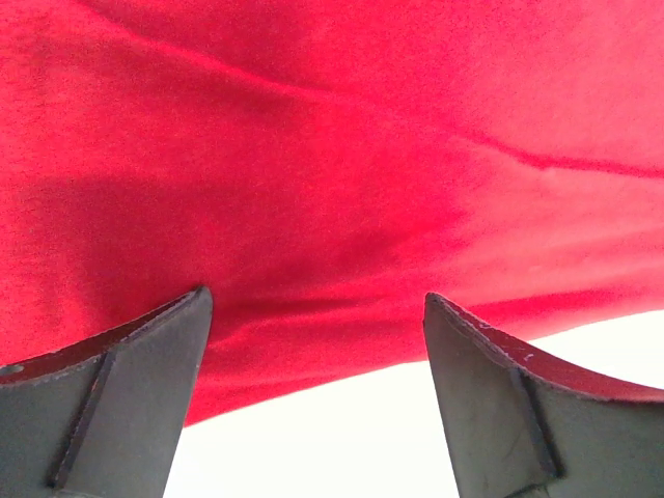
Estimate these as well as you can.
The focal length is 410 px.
Is it more than 0.1 m from the camera to the surface at (x=478, y=50)? Yes.
What's the length of the vector from the dark red t-shirt at (x=332, y=156) to the surface at (x=478, y=50)? Roughly is fine. 0.06 m.
What depth would a depth sensor at the camera report for the surface at (x=265, y=360)? Roughly is fine. 0.17 m.
Give the depth of the dark red t-shirt at (x=332, y=156) relative to the camera. Roughly is fine. 0.14 m.
Who is nearer to the camera, the surface at (x=219, y=370) or the surface at (x=62, y=248)? The surface at (x=62, y=248).
